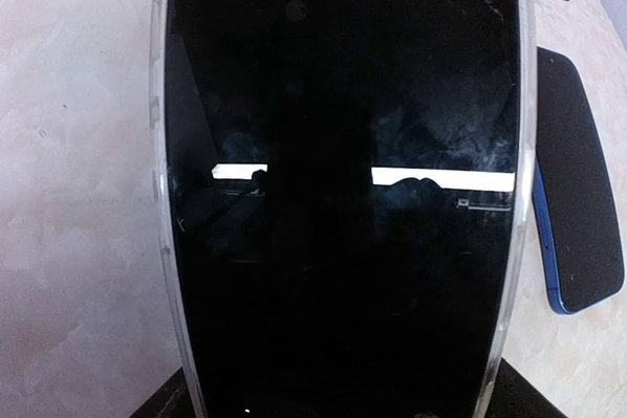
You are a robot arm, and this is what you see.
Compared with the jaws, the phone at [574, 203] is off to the right.
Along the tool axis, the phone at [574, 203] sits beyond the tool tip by eight centimetres.
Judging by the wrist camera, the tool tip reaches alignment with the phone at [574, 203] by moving up.
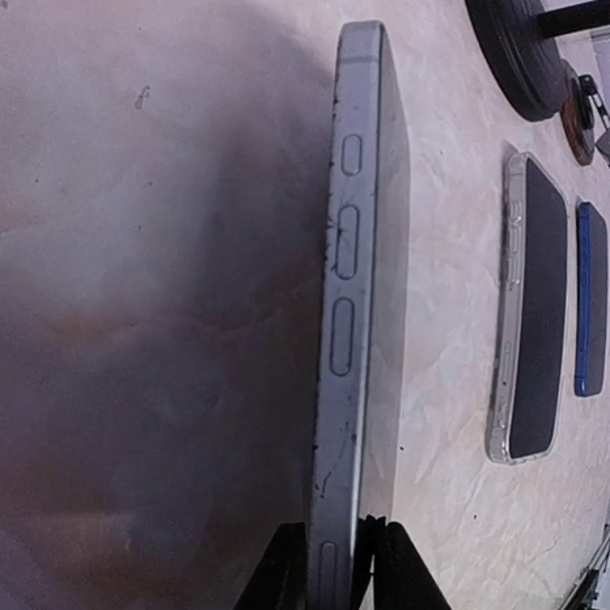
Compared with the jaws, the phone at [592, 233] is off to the right.
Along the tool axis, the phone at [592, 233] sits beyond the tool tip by twenty-four centimetres.
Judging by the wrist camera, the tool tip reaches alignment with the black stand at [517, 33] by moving up.
